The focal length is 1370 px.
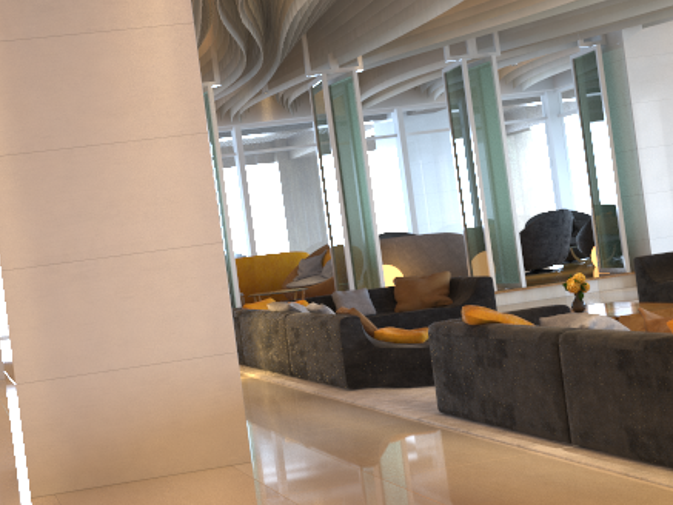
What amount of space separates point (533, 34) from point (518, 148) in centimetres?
827

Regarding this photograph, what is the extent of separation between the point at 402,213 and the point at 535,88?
348 cm

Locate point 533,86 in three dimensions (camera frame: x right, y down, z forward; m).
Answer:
(3.73, -3.17, 26.57)

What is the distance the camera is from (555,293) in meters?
19.1

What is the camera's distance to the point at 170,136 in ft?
24.9

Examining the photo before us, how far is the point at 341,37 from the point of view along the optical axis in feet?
58.5

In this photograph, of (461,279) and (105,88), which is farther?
(461,279)

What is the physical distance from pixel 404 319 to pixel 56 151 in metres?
7.46

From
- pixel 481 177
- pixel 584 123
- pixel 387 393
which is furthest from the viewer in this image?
pixel 584 123

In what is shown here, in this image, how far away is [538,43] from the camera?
1998 cm

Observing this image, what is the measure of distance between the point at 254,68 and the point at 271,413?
354 inches

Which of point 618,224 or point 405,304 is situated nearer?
point 405,304

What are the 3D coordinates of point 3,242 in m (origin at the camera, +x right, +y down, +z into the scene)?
(-1.81, -0.05, 7.32)

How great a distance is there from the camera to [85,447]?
7.42 meters

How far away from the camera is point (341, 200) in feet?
59.8

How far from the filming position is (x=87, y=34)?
7.48m

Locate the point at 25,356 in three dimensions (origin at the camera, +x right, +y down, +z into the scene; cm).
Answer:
(-170, 57, 734)

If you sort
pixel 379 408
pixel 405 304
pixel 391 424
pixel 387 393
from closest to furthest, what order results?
1. pixel 391 424
2. pixel 379 408
3. pixel 387 393
4. pixel 405 304

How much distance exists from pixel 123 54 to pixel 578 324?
2.86 metres

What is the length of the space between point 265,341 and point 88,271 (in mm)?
5502

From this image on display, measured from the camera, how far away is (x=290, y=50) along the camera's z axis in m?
17.5

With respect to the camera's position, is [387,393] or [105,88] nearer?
[105,88]

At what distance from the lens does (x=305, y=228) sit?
2574cm
